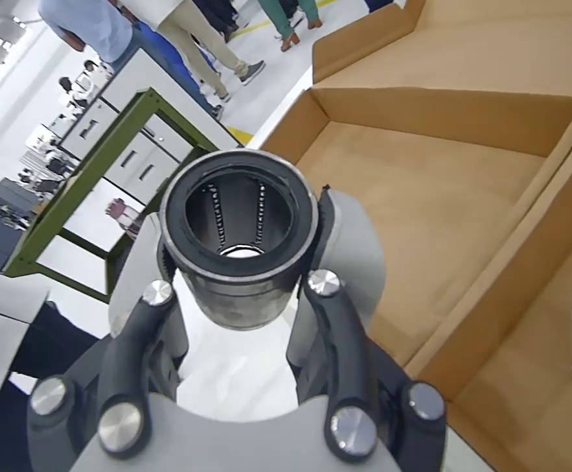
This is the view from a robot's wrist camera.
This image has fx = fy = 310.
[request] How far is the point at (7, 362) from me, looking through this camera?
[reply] Somewhere near 0.527 metres.
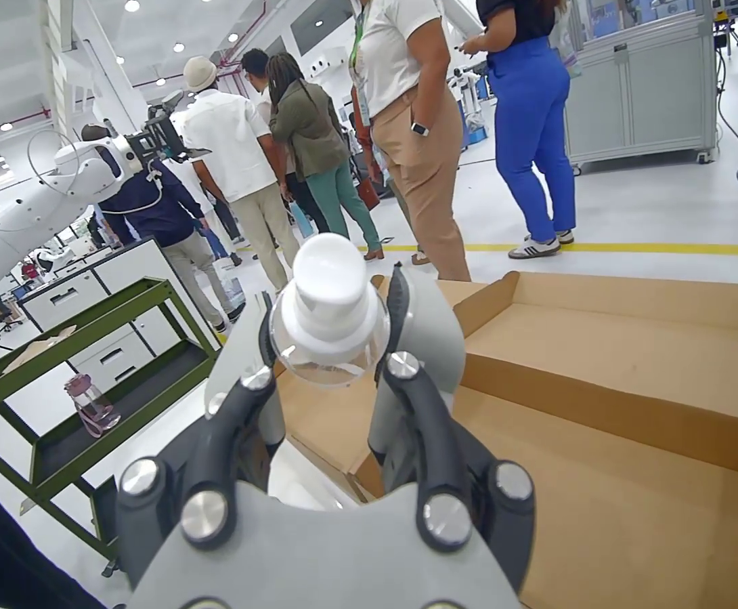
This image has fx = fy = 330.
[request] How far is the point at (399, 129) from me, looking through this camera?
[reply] Somewhere near 1.189 metres.
